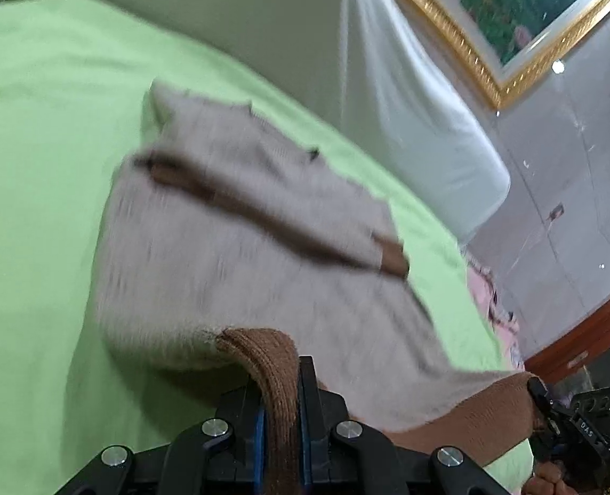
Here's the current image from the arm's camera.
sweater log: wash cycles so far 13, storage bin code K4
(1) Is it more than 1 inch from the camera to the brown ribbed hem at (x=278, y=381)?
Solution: yes
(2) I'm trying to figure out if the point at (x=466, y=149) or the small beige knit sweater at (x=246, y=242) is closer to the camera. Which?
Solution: the small beige knit sweater at (x=246, y=242)
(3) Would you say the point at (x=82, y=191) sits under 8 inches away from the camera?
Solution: no
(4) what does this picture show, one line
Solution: Black grippers holding the bottom edge of a beige and brown sweater on a green-sheeted bed.
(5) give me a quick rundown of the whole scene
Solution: A beige knit sweater with brown trim is laid out on a light green sheet, with its sleeves folded across the front. Two black grippers hold its brown bottom edge, one at the bottom of the view and one at the right. Behind it are a pale padded headboard, a grey tiled wall and part of a gold picture frame.
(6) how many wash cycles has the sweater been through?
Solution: 13 wash cycles
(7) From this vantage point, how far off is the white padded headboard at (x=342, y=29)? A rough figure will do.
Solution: around 21 inches
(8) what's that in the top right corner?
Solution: A picture in an ornate gold frame on the wall.
